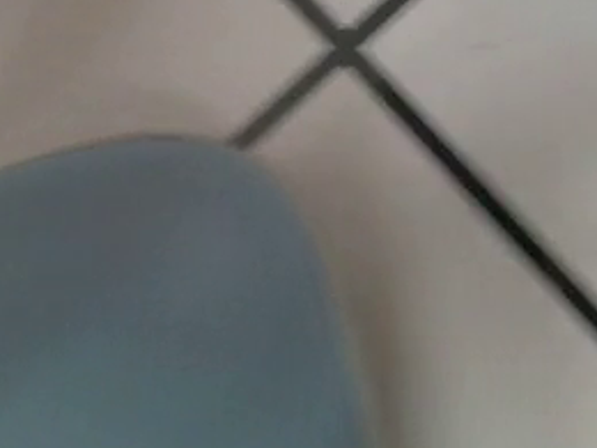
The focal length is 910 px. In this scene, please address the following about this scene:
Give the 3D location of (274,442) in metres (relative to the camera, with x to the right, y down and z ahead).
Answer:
(-0.004, 0.031, 0.130)

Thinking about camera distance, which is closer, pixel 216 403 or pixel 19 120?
pixel 216 403

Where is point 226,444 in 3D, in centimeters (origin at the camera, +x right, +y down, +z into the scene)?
(-1.0, 3.1, 12.9)

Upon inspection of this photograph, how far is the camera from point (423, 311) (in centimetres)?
15.3

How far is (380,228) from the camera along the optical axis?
0.154m

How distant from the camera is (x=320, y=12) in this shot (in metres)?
0.156

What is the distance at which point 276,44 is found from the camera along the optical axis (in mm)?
158

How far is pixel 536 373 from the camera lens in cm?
15.0

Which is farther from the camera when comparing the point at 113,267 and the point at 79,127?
the point at 79,127

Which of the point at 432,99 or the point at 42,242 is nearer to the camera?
the point at 42,242

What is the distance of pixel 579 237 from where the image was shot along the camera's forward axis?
0.490 feet

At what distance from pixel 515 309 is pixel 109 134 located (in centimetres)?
7.6

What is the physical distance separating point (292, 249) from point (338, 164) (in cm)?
2.8

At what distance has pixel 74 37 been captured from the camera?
164 mm

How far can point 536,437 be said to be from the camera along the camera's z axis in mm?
150

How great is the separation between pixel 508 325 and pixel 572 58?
43 mm

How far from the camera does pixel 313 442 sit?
0.429 feet

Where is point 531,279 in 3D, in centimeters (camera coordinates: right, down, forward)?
(3.6, 0.9, 15.0)

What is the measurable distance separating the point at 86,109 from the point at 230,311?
0.056 m

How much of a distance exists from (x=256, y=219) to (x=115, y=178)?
2.1cm

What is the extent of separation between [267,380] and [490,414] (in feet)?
0.137
